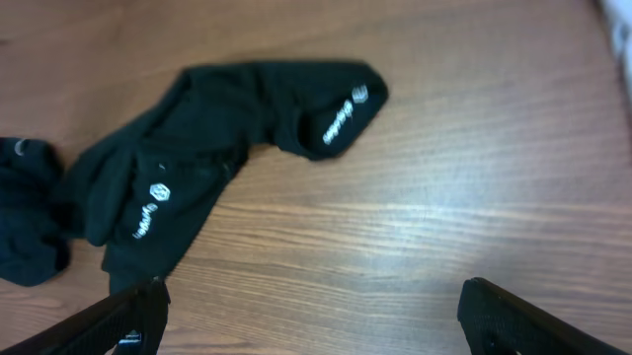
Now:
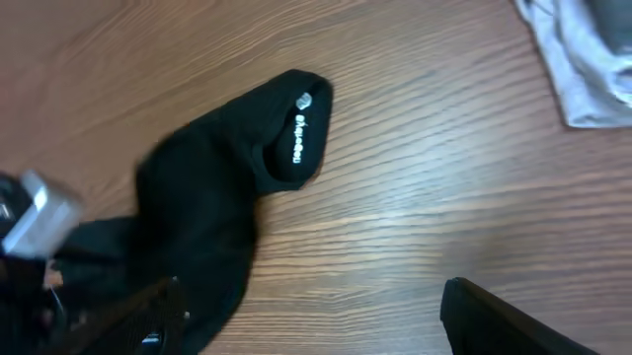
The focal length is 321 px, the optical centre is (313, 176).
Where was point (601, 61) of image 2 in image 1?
out of view
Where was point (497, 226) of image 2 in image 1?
[545, 240]
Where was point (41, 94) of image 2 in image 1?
[113, 32]
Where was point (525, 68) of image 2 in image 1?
[607, 95]
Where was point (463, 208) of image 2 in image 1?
[514, 216]
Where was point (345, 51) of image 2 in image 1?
[426, 47]
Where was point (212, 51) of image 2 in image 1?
[293, 23]
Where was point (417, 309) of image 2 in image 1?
[446, 304]
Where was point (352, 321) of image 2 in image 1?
[376, 304]
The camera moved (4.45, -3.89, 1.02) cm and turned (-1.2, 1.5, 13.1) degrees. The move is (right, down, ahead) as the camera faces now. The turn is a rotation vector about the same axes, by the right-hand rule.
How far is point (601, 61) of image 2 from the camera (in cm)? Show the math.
Match in image 1: out of view, so can't triangulate
Depth by eye ~ 20.1 cm
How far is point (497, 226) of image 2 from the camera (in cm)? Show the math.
Match in image 1: (545, 240)
Lens distortion: small
Without the rotation = (545, 240) rotated by (1.2, -1.5, -13.1) degrees = (539, 180)
Disparity in y = 180 - 226 = -46 px
Pixels from centre = 180 - 176 = 4 px
Depth = (focal length * move down - pixels from centre * move ahead) / disparity = (321 * (-3.89) - 4 * 1.02) / (-46) = (-1248.69 - 4.08) / (-46) = -1252.77 / (-46) = 27.2 cm
